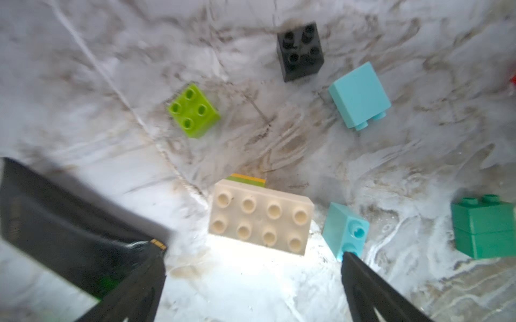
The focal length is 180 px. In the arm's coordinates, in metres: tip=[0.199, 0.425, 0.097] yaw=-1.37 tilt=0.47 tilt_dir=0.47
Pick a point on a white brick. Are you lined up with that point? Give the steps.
White brick: at (259, 219)
Where the gripper would land: (259, 246)
Offset right in the image ≈ -0.001 m
Offset up in the image ≈ 0.015 m
Image right, in the arm's axes = (cos(yaw), sin(yaw)) = (cos(-1.37), sin(-1.37)) = (0.199, -0.980)
Image up, in the arm's axes = (-sin(yaw), cos(yaw)) = (0.980, 0.199)
Move = offset right * image right + offset up * image up = -0.001 * (0.199, -0.980) + 0.015 * (0.980, 0.199) = (0.015, 0.004) m
Goal = tip + move = (0.199, 0.425) + (0.015, 0.004) = (0.214, 0.429) m
Length of the move = sqrt(0.015^2 + 0.004^2) = 0.016 m
Lined up (within 0.02 m)? 0.016 < 0.02, so yes
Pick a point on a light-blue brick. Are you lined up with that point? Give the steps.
Light-blue brick: at (344, 230)
Where the gripper would land: (259, 246)
Offset right in the image ≈ 0.058 m
Offset up in the image ≈ 0.005 m
Image right, in the arm's axes = (cos(yaw), sin(yaw)) = (cos(-1.37), sin(-1.37)) = (0.199, -0.980)
Image up, in the arm's axes = (-sin(yaw), cos(yaw)) = (0.980, 0.199)
Move = offset right * image right + offset up * image up = 0.058 * (0.199, -0.980) + 0.005 * (0.980, 0.199) = (0.016, -0.056) m
Goal = tip + move = (0.199, 0.425) + (0.016, -0.056) = (0.215, 0.369) m
Length of the move = sqrt(0.016^2 + (-0.056)^2) = 0.058 m
Lined up (within 0.02 m)? 0.058 >= 0.02, so no
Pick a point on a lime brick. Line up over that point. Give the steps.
Lime brick: at (194, 110)
Where the gripper would land: (259, 246)
Offset right in the image ≈ -0.060 m
Offset up in the image ≈ 0.089 m
Image right, in the arm's axes = (cos(yaw), sin(yaw)) = (cos(-1.37), sin(-1.37)) = (0.199, -0.980)
Image up, in the arm's axes = (-sin(yaw), cos(yaw)) = (0.980, 0.199)
Move = offset right * image right + offset up * image up = -0.060 * (0.199, -0.980) + 0.089 * (0.980, 0.199) = (0.075, 0.077) m
Goal = tip + move = (0.199, 0.425) + (0.075, 0.077) = (0.274, 0.502) m
Length of the move = sqrt(0.075^2 + 0.077^2) = 0.107 m
Lined up to begin with (within 0.02 m)? 0.107 >= 0.02, so no
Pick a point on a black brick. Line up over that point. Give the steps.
Black brick: at (300, 51)
Where the gripper would land: (259, 246)
Offset right in the image ≈ 0.027 m
Offset up in the image ≈ 0.131 m
Image right, in the arm's axes = (cos(yaw), sin(yaw)) = (cos(-1.37), sin(-1.37)) = (0.199, -0.980)
Image up, in the arm's axes = (-sin(yaw), cos(yaw)) = (0.980, 0.199)
Move = offset right * image right + offset up * image up = 0.027 * (0.199, -0.980) + 0.131 * (0.980, 0.199) = (0.134, 0.000) m
Goal = tip + move = (0.199, 0.425) + (0.134, 0.000) = (0.333, 0.425) m
Length of the move = sqrt(0.134^2 + 0.000^2) = 0.134 m
Lined up to begin with (within 0.02 m)? 0.134 >= 0.02, so no
